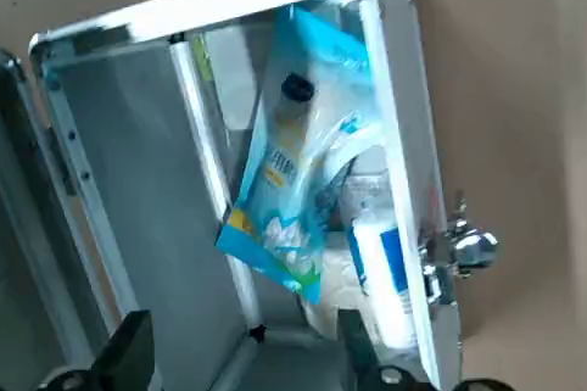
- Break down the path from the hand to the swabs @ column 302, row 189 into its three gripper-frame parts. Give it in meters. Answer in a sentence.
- Move the gripper 0.026 m right, 0.021 m up and 0.139 m forward.
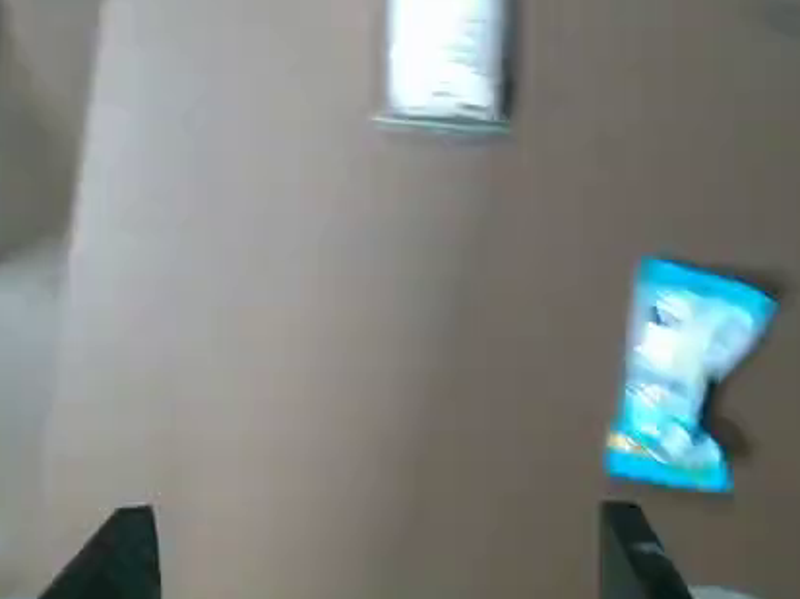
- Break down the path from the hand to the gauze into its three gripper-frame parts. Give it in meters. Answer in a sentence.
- Move the gripper 0.022 m right, 0.150 m up and 0.376 m forward.
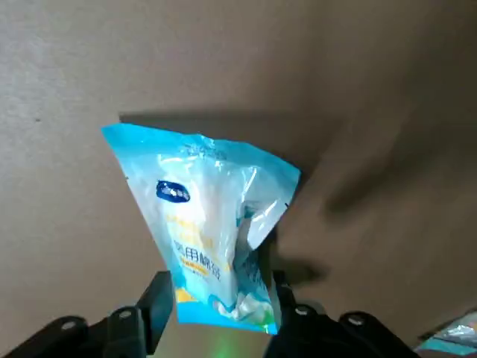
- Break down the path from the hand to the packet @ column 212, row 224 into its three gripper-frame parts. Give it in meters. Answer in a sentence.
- Move the gripper 0.007 m left, 0.029 m up and 0.009 m forward.
